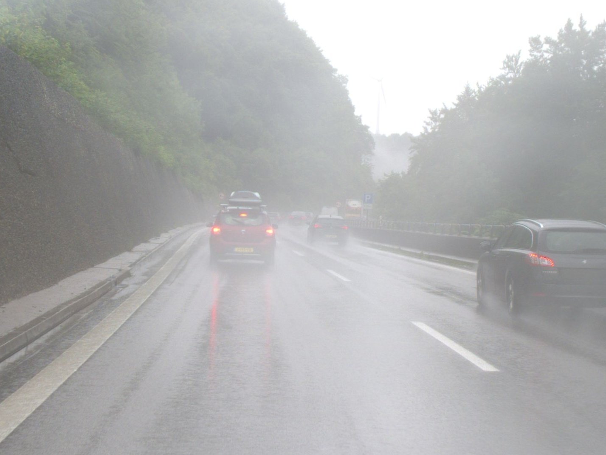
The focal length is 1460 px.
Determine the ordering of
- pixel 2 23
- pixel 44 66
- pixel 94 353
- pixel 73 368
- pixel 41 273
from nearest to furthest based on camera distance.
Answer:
pixel 73 368, pixel 94 353, pixel 41 273, pixel 2 23, pixel 44 66

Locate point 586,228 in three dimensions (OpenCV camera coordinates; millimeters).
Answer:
(3899, 12, 20012)

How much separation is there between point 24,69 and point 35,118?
44.8 inches

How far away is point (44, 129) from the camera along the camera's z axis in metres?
26.7

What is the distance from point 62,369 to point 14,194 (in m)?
8.20

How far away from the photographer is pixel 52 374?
12825mm

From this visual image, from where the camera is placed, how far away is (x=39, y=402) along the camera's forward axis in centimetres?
1125

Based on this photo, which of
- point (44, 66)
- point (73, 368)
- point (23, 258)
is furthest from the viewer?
point (44, 66)

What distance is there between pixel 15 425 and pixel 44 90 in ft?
63.3

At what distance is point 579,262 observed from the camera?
19.9m

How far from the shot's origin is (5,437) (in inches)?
379

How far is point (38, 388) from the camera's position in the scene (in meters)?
12.1

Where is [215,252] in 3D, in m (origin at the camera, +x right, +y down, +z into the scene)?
(-2.23, 0.63, 36.76)

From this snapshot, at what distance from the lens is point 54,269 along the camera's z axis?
75.6 ft

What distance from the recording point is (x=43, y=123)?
26.9 m

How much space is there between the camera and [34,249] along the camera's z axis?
2158cm

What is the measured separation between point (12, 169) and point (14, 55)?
175 inches

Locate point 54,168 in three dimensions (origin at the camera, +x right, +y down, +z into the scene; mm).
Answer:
(-4564, -1074, 26714)

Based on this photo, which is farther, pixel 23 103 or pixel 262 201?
pixel 262 201

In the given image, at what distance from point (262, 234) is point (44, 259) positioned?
48.7ft

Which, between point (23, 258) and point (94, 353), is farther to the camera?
point (23, 258)

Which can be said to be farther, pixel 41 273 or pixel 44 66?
pixel 44 66

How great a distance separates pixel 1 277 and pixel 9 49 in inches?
313
